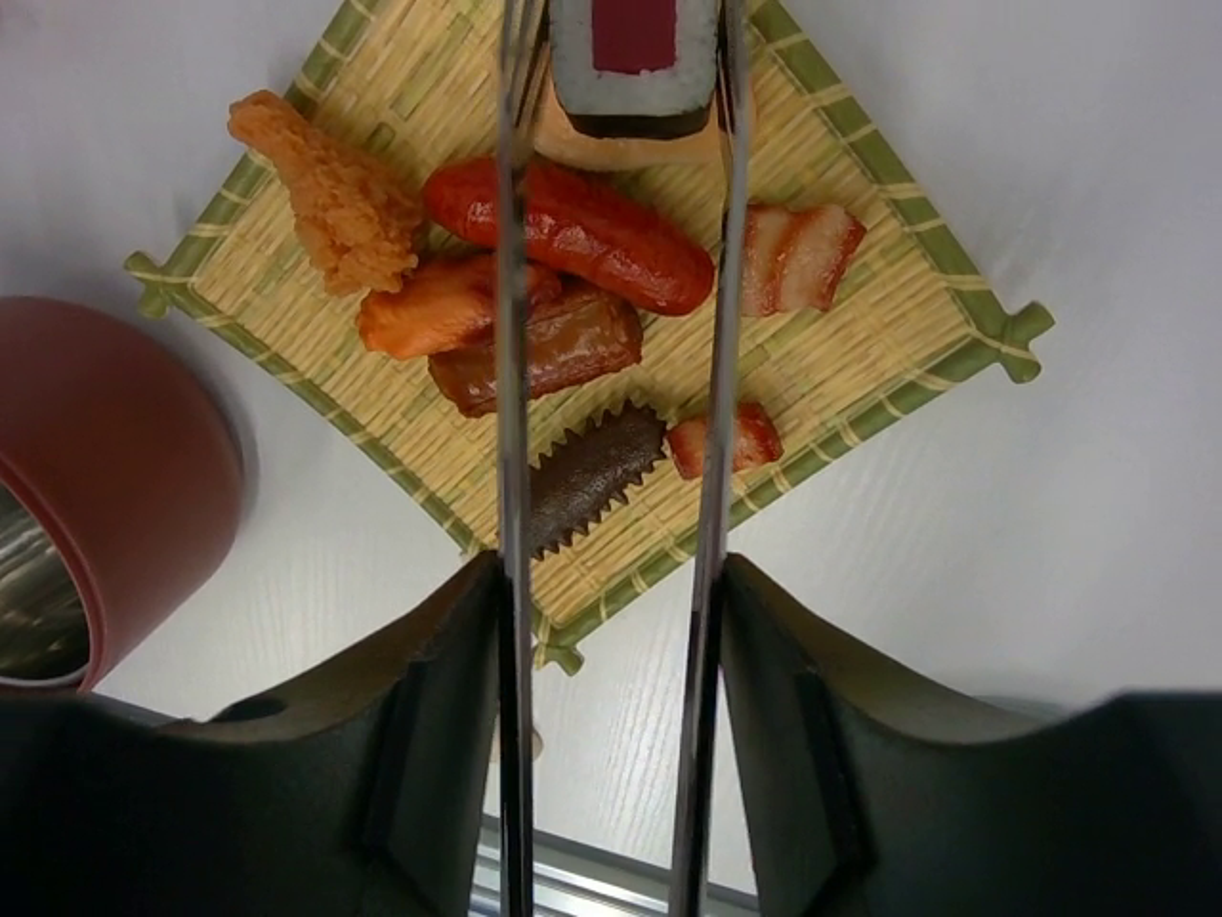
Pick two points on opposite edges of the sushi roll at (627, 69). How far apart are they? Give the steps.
True size ≈ 4.0 cm
Opposite edges: (554, 69), (715, 69)
Apparent size = 715 - 554 = 161 px
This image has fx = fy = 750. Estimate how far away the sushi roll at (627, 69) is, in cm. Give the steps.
Distance = focal length · true size / apparent size = 750 · 4.0 / 161 = 18.6 cm
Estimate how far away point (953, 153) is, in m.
0.22
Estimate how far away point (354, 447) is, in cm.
30.9
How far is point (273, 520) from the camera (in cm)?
33.7
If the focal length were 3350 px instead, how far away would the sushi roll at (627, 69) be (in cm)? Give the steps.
Distance = focal length · true size / apparent size = 3350 · 4.0 / 161 = 83.2 cm
